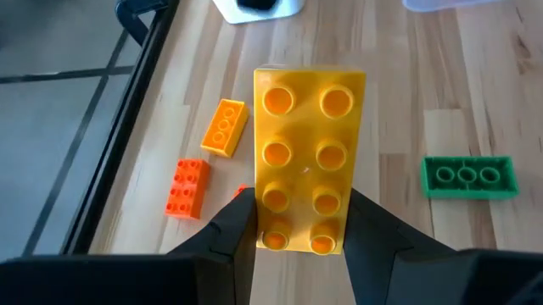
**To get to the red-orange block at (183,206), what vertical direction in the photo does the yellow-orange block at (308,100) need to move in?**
down

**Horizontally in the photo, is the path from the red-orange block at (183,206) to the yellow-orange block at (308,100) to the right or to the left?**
right

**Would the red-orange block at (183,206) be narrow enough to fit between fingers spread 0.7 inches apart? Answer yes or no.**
no

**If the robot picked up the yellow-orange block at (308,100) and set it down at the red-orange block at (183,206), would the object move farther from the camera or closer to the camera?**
farther

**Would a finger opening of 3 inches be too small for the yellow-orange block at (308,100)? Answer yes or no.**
no

